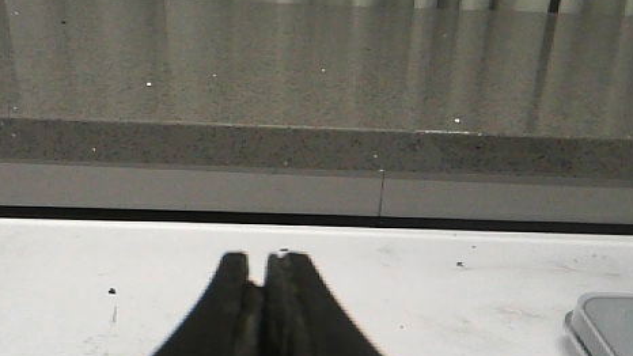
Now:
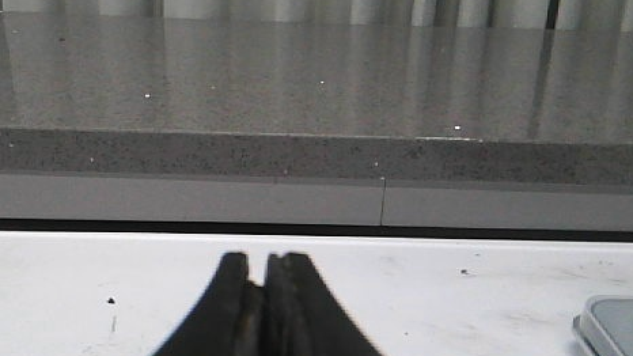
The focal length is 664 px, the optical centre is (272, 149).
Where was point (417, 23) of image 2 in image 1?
[420, 5]
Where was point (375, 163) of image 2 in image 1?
[374, 155]
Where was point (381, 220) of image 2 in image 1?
[379, 211]
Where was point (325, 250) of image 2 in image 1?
[323, 241]
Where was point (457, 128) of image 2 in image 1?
[456, 120]
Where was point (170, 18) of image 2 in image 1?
out of view
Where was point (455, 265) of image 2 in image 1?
[451, 257]
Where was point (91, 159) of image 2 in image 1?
[92, 149]
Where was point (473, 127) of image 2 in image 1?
[473, 119]
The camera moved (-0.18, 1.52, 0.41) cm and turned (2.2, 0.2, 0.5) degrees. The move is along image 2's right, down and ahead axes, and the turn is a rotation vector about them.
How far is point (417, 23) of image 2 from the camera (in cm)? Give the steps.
Same point in image 1: (420, 5)
Lens distortion: small
Without the rotation = (420, 5) rotated by (-2.2, -0.2, -0.5) degrees = (415, 30)
Shift in y = 30 - 23 = 7 px, too small to triangulate
Depth ≈ 107.0 cm
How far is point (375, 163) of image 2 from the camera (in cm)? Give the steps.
Same point in image 1: (374, 155)
Lens distortion: small
Without the rotation = (374, 155) rotated by (-2.2, -0.2, -0.5) degrees = (372, 180)
Shift in y = 180 - 163 = 17 px
Pixels from centre = 180 - 149 = 31 px
Depth = (focal length · move down - pixels from centre · move ahead) / shift = (664 · 1.52 - 31 · 0.41) / 17 = (1009.28 - 12.71) / 17 = 996.57 / 17 = 58.6 cm
